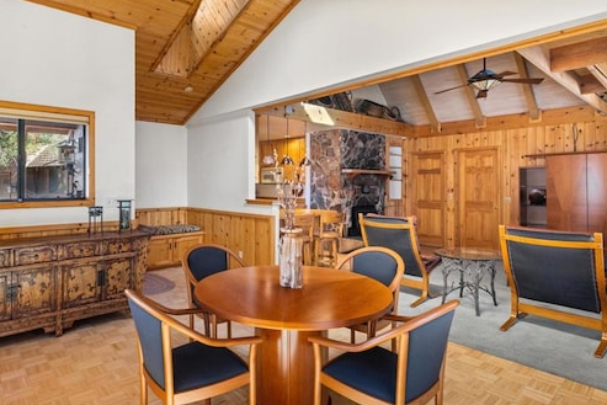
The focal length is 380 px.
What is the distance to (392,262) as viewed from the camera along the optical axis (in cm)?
255

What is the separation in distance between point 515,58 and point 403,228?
389 centimetres

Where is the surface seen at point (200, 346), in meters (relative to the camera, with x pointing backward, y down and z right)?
(-1.98, 0.76, -0.55)

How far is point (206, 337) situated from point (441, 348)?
104 cm

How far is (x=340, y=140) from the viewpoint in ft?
23.8

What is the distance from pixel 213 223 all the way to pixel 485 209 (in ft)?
17.1

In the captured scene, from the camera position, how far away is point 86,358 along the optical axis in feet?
8.97

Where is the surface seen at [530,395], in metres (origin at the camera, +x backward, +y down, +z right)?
(-2.42, 1.19, 1.38)

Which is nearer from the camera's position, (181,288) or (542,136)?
(181,288)

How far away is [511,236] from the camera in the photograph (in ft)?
11.0

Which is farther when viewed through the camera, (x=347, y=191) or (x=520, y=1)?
(x=347, y=191)

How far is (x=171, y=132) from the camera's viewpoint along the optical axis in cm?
650

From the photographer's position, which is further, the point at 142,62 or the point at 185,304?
the point at 142,62

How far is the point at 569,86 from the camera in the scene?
221 inches

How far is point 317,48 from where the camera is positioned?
14.1 ft

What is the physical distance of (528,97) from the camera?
6.77m

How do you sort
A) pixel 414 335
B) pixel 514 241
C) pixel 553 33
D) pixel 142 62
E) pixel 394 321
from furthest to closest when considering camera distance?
1. pixel 142 62
2. pixel 514 241
3. pixel 553 33
4. pixel 394 321
5. pixel 414 335

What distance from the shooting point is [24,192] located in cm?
344

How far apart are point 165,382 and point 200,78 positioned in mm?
4701

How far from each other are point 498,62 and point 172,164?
18.5 feet

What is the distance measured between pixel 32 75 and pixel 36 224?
4.59ft

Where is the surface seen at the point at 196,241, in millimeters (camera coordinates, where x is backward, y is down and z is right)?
(-6163, 649, -1772)

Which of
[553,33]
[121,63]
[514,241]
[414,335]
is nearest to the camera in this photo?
[414,335]
